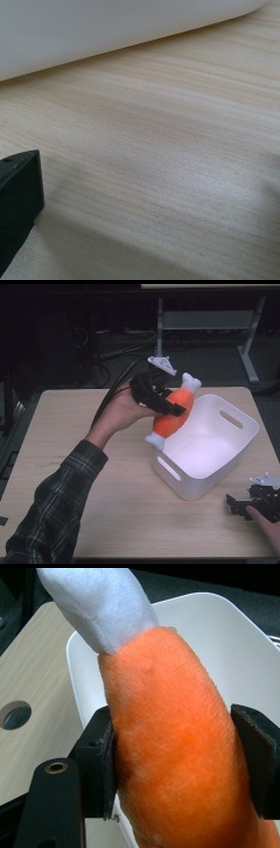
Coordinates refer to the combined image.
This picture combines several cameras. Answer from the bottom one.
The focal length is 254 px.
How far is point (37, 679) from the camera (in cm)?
40.2
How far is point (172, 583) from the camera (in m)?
1.446
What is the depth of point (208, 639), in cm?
31.7
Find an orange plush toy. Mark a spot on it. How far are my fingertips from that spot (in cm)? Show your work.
Where the fingertips would meet: pixel (175, 724), depth ≈ 11.4 cm
Orange plush toy: pixel (181, 743), depth ≈ 8.1 cm
Ahead = object depth - fingertip depth = 8.1 - 11.4 = -3.3 cm
Right of the fingertips ≈ -0.1 cm
Down from the fingertips ≈ 0.4 cm
Total distance = √(ahead² + right² + down²) = √((-3.3)² + (-0.1)² + 0.4²) = 3.3 cm
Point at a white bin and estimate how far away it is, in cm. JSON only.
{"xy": [267, 678], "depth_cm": 26.1}
